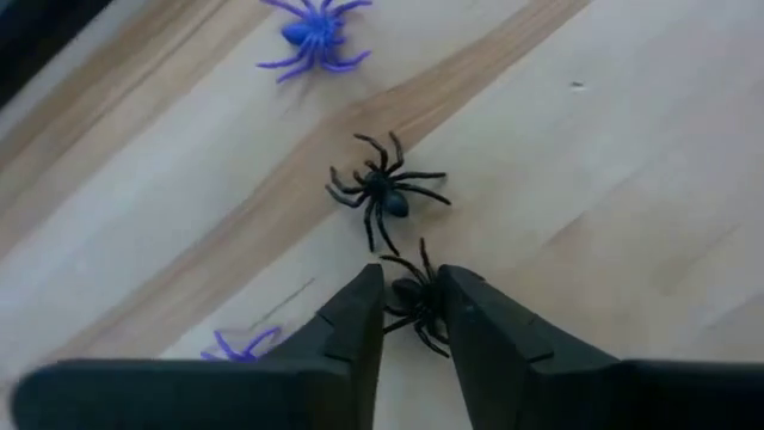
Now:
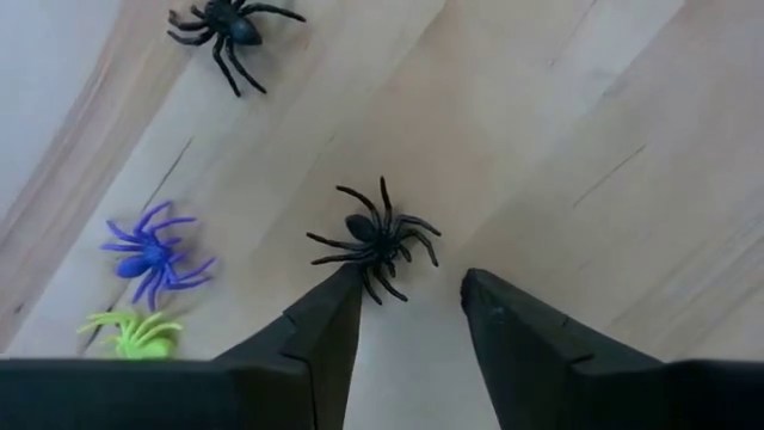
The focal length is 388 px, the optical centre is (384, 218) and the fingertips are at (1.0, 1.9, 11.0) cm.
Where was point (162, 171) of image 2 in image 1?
[280, 299]
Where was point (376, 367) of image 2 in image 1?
out of view
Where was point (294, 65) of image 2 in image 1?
[430, 236]
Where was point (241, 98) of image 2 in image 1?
[374, 253]
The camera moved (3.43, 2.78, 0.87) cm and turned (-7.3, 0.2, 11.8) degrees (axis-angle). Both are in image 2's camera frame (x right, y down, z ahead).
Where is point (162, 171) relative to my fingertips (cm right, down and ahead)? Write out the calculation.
Match in image 1: (280, 299)
Lens distortion: small
Without the rotation = (280, 299) rotated by (7.3, -0.2, -11.8) degrees = (294, 268)
Parallax in x = 294 - 162 = 132 px
Pixels from centre = 294 - 384 = -90 px
Depth = (focal length * move right - pixels from centre * move ahead) / parallax = (388 * 3.43 - (-90) * 0.87) / 132 = (1330.84 - (-78.3)) / 132 = 1409.14 / 132 = 10.7 cm
Right of the camera = (x - centre x) * depth / focal length = (162 - 384) * 10.7 / 388 = -6.1 cm
Down from the camera = (y - centre y) * depth / focal length = (171 - 218) * 10.7 / 388 = -1.3 cm
From the fingertips = (right, down, depth) - fingertips = (-6.1, -1.3, 10.7) - (1.0, 1.9, 11.0) = (-7.1, -3.2, -0.3) cm
Between the fingers? no
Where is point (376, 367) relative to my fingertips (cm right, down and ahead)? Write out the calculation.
Match in image 1: out of view, so can't triangulate
Estimated depth ≈ 11.4 cm
Right of the camera = (x - centre x) * depth / focal length = (376 - 384) * 11.4 / 388 = -0.2 cm
Down from the camera = (y - centre y) * depth / focal length = (367 - 218) * 11.4 / 388 = 4.4 cm
From the fingertips = (right, down, depth) - fingertips = (-0.2, 4.4, 11.4) - (1.0, 1.9, 11.0) = (-1.2, 2.5, 0.4) cm
Between the fingers? no
